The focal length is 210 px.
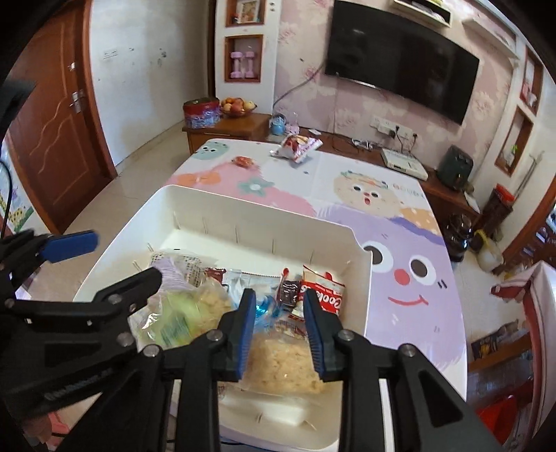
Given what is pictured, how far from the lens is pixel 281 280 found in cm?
28.6

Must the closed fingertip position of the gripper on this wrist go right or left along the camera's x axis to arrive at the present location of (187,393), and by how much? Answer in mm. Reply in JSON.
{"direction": "left", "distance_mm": 28}

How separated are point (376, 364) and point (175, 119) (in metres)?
2.98

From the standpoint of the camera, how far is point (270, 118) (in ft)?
4.30

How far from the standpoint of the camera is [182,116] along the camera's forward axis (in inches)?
90.04

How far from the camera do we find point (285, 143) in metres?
0.50

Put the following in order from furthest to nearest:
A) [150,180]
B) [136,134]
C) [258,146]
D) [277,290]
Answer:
[136,134] → [150,180] → [258,146] → [277,290]

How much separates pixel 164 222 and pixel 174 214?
2.2 centimetres

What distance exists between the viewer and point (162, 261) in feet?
0.71

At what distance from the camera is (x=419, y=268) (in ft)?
1.05

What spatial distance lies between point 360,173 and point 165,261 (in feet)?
1.61

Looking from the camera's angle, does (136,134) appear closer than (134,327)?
No

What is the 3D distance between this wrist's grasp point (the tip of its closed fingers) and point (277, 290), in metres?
0.14

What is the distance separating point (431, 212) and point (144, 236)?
61.2cm

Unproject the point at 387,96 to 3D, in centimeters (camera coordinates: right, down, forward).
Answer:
(75.6, -99.1, 108.7)

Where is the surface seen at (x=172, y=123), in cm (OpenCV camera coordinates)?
(-134.5, -147.0, 217.2)

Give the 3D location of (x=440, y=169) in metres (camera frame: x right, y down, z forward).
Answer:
(1.211, -0.521, 1.194)

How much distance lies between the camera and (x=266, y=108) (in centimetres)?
132.2

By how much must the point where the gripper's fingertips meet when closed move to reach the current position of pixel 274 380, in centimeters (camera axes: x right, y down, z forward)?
(-0.5, 9.3, 3.5)

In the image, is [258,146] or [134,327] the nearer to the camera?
[134,327]

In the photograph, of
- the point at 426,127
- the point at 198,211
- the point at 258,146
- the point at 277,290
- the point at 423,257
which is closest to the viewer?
the point at 277,290

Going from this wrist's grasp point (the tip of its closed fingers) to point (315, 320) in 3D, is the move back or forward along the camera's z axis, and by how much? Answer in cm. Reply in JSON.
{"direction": "back", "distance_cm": 3.9}

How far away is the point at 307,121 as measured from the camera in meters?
1.43

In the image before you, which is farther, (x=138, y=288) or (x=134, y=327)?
(x=134, y=327)

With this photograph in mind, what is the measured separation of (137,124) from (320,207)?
231.8 centimetres

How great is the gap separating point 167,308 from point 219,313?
0.06 m

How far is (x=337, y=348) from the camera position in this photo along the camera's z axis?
2.87 inches
